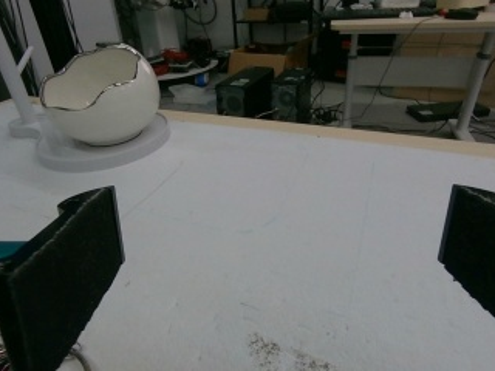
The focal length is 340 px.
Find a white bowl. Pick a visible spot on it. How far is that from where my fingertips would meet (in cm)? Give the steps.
Where the fingertips would meet: pixel (270, 204), depth ≈ 11.2 cm
White bowl: pixel (105, 96), depth ≈ 35.2 cm
Ahead = object depth - fingertip depth = 35.2 - 11.2 = 24.0 cm
Right of the fingertips ≈ -15.4 cm
Down from the fingertips ≈ -10.0 cm
Total distance = √(ahead² + right² + down²) = √(24.0² + (-15.4)² + (-10.0)²) = 30.2 cm
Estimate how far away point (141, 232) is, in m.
0.285
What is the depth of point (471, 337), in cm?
18.9
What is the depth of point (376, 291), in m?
0.220
